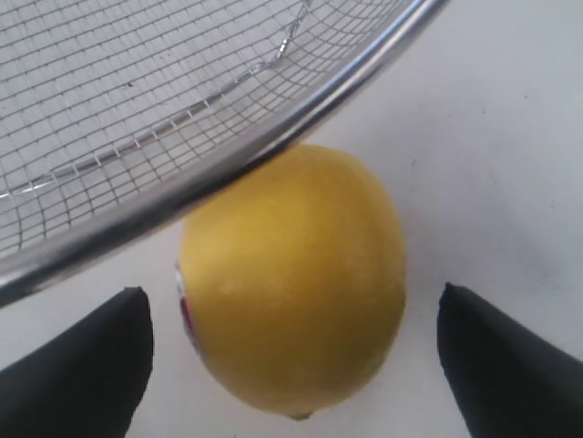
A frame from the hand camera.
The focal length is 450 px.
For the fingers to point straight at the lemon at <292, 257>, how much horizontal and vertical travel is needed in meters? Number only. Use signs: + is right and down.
(-0.001, -0.028)
